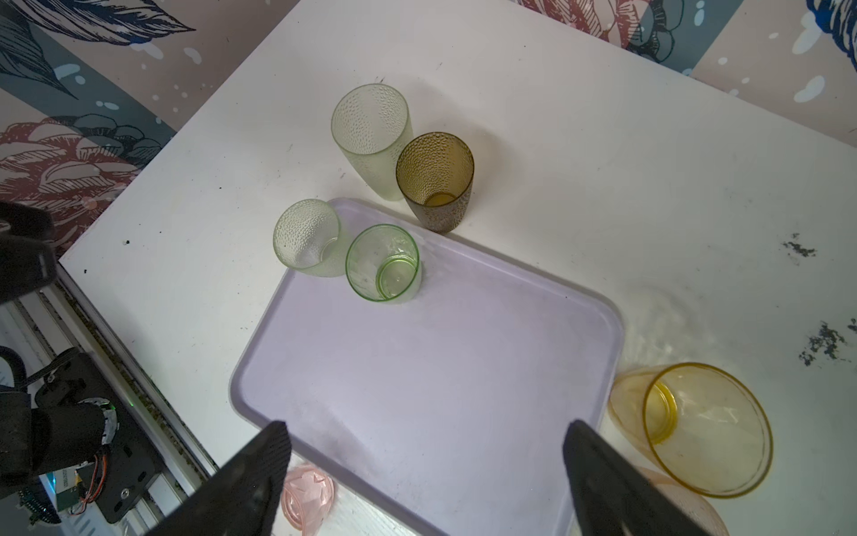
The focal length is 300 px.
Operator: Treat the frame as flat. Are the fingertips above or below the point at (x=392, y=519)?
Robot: Above
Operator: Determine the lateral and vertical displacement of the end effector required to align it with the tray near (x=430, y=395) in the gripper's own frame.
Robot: 6 millimetres right, 180 millimetres down
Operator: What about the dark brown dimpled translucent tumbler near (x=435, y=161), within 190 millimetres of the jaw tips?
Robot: No
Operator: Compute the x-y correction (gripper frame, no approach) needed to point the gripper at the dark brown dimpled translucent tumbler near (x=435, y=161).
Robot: 14 millimetres right, 32 millimetres up
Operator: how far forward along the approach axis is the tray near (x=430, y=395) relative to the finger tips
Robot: 170 millimetres
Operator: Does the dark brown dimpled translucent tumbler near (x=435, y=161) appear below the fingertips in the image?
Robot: No
